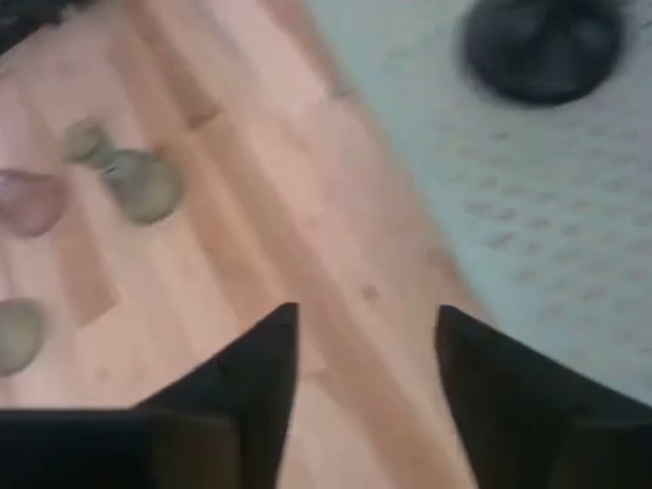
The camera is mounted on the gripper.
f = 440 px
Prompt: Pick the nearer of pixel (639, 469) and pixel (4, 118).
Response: Pixel (639, 469).

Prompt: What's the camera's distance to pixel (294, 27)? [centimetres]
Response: ~44.1 cm.

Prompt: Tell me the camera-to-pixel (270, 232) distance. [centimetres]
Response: ~37.1 cm.

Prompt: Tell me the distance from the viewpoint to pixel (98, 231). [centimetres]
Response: ~41.8 cm.

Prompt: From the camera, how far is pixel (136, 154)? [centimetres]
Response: ~38.0 cm.

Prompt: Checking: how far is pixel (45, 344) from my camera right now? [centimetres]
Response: ~39.1 cm.

